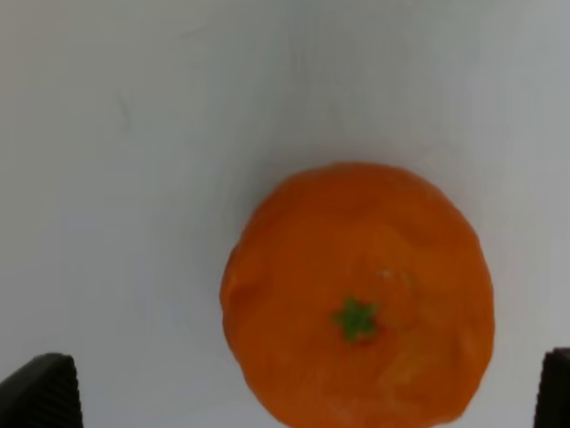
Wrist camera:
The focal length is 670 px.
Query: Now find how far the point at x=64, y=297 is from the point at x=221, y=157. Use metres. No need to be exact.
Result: 0.06 m
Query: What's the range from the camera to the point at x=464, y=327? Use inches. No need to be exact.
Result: 6 in
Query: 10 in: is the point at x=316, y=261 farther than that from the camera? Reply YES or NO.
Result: NO
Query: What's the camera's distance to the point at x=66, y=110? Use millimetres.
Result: 189 mm
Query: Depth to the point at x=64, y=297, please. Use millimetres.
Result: 198 mm
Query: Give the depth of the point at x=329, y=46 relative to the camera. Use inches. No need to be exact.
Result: 7 in
